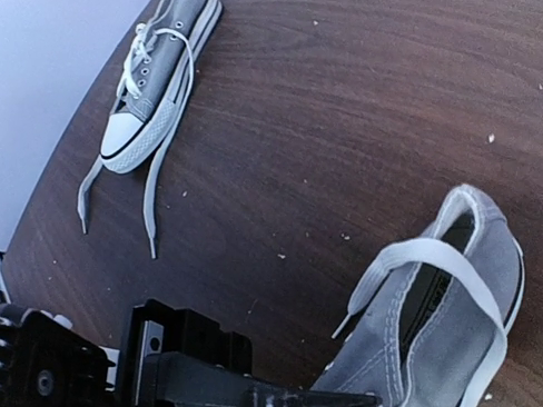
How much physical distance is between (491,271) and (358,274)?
92 mm

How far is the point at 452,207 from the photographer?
139 mm

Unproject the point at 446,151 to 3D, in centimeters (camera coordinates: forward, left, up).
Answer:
(22.0, -11.1, 3.2)

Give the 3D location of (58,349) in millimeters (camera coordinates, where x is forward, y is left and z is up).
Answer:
(86, 58, -40)

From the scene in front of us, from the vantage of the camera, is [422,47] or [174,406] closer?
[174,406]

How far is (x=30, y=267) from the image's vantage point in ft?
1.533

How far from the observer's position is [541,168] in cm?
18.3

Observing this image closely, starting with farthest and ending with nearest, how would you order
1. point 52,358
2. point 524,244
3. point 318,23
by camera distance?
point 318,23 → point 524,244 → point 52,358

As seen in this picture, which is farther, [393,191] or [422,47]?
[422,47]

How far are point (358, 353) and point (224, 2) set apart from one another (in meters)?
0.435

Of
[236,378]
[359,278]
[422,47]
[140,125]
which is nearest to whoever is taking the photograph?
[236,378]

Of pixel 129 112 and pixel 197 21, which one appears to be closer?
pixel 129 112

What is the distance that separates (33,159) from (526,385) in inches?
28.58

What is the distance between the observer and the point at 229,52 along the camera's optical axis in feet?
1.244

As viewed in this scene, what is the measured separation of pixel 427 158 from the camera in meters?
0.226

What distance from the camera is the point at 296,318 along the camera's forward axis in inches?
9.27

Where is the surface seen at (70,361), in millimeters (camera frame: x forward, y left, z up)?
(91, 57, -45)

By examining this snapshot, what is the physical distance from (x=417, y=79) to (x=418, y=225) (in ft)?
0.357

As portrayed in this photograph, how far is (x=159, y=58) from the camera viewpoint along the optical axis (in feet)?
1.218

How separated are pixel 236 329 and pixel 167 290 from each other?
0.265 ft

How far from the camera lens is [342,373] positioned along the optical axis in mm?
153

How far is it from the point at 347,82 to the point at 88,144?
376 mm

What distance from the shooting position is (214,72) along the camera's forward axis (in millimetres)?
380
